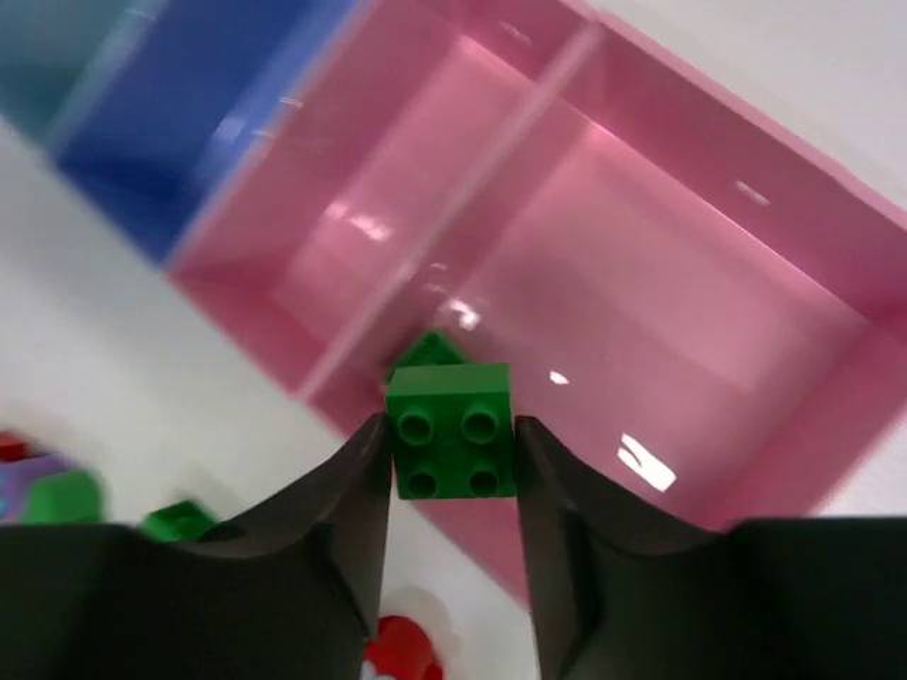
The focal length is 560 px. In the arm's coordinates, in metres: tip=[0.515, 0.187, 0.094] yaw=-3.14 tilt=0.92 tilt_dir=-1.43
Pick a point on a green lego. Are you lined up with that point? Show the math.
Green lego: pixel (448, 411)
Going straight down, the gripper lands at: (453, 427)
Offset right in the picture ~ 0.001 m
Offset up in the picture ~ 0.005 m
Picture right, in the arm's axes = (cos(yaw), sin(yaw)) = (cos(-3.14), sin(-3.14)) = (-1.000, -0.002)
Picture up, in the arm's axes = (-sin(yaw), cos(yaw)) = (0.002, -1.000)
Move = offset right * picture right + offset up * picture up = 0.001 * (-1.000, -0.002) + 0.005 * (0.002, -1.000) = (-0.001, -0.005) m
New position = tip + move = (0.515, 0.187) + (-0.001, -0.005) = (0.514, 0.182) m
Distance to move = sqrt((-0.001)**2 + (-0.005)**2) = 0.005 m
Lined up (within 0.02 m)? 0.005 < 0.02, so yes
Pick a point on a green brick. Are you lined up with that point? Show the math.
Green brick: pixel (432, 350)
Going straight down, the gripper lands at: (453, 427)
Offset right in the picture ~ -0.024 m
Offset up in the picture ~ 0.024 m
Picture right, in the arm's axes = (cos(yaw), sin(yaw)) = (cos(-3.14), sin(-3.14)) = (-1.000, -0.002)
Picture up, in the arm's axes = (-sin(yaw), cos(yaw)) = (0.002, -1.000)
Move = offset right * picture right + offset up * picture up = -0.024 * (-1.000, -0.002) + 0.024 * (0.002, -1.000) = (0.024, -0.024) m
New position = tip + move = (0.515, 0.187) + (0.024, -0.024) = (0.539, 0.163) m
Distance to move = sqrt(0.024**2 + (-0.024)**2) = 0.034 m
Lined up (within 0.02 m)? 0.034 >= 0.02, so no
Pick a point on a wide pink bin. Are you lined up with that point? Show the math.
Wide pink bin: pixel (502, 173)
Going straight down, the gripper lands at: (453, 427)
Offset right in the picture ~ 0.009 m
Offset up in the picture ~ 0.087 m
Picture right, in the arm's axes = (cos(yaw), sin(yaw)) = (cos(-3.14), sin(-3.14)) = (-1.000, -0.002)
Picture up, in the arm's axes = (-sin(yaw), cos(yaw)) = (0.002, -1.000)
Move = offset right * picture right + offset up * picture up = 0.009 * (-1.000, -0.002) + 0.087 * (0.002, -1.000) = (-0.009, -0.087) m
New position = tip + move = (0.515, 0.187) + (-0.009, -0.087) = (0.506, 0.100) m
Distance to move = sqrt((-0.009)**2 + (-0.087)**2) = 0.087 m
Lined up (within 0.02 m)? 0.087 >= 0.02, so no
